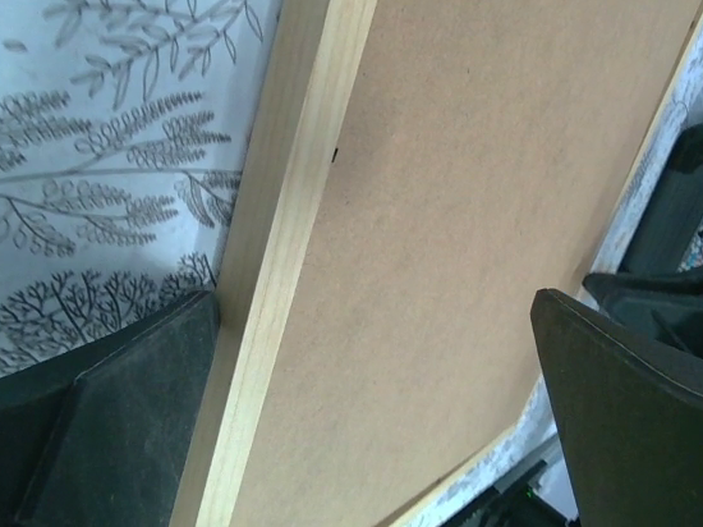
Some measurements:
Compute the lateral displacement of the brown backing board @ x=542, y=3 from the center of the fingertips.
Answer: Something like 0.062 m to the right.
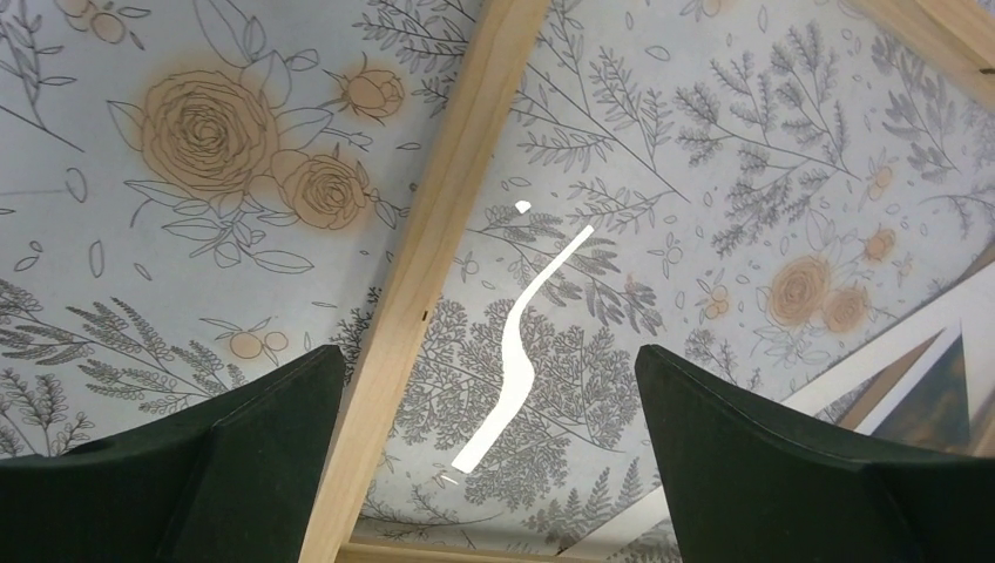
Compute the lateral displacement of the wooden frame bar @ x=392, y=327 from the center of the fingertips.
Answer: Something like 0.040 m to the left.
